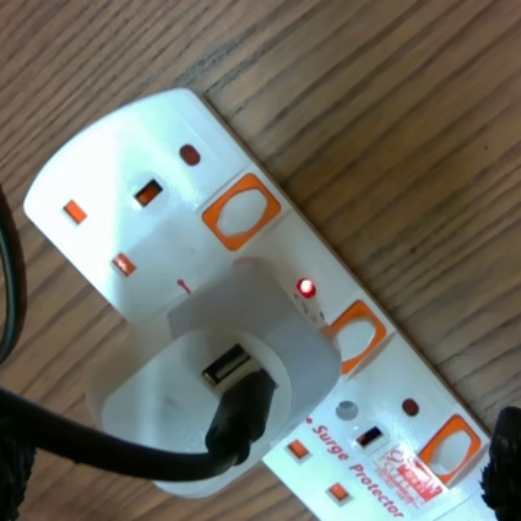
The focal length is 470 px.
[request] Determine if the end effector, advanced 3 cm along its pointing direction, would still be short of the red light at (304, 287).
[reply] yes
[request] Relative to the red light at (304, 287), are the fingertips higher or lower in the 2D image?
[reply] lower
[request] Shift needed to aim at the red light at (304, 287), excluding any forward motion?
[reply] 1.2 cm to the right, 0.2 cm up
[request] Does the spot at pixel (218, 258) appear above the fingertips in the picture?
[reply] yes
